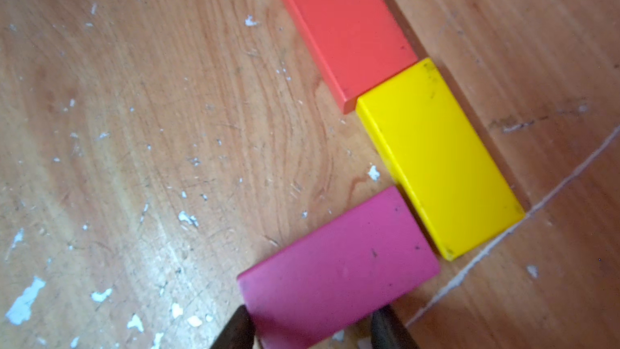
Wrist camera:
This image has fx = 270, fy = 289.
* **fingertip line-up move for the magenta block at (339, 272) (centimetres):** right by 1 / up by 2
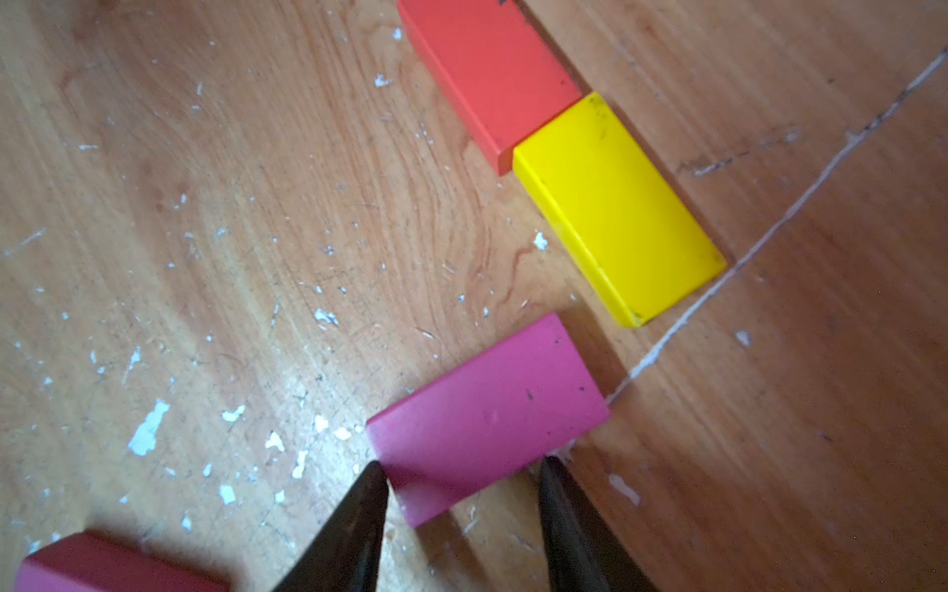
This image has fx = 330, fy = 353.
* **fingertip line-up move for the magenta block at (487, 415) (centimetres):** right by 1 / up by 2
